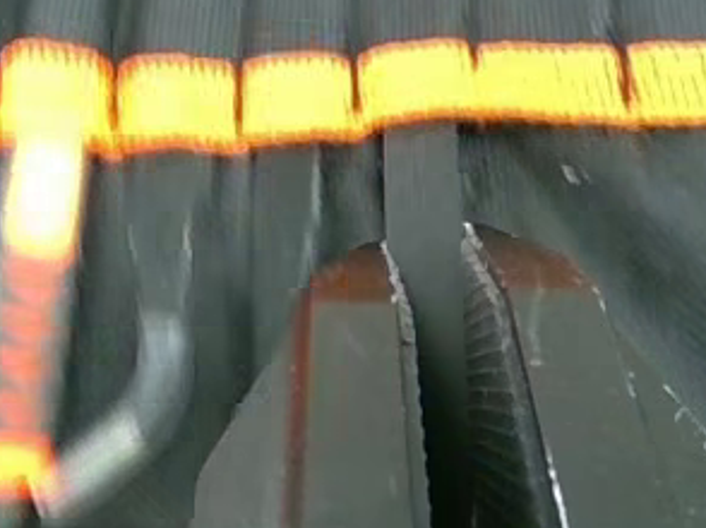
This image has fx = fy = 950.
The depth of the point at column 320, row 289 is 80 mm.
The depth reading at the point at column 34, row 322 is 96 mm.
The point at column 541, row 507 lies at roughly 61 mm from the camera.
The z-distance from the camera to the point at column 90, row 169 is 104 mm.
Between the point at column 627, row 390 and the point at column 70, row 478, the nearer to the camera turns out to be the point at column 627, row 390.
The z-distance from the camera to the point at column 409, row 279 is 97 mm.
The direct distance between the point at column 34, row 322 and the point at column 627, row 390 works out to 59 mm.
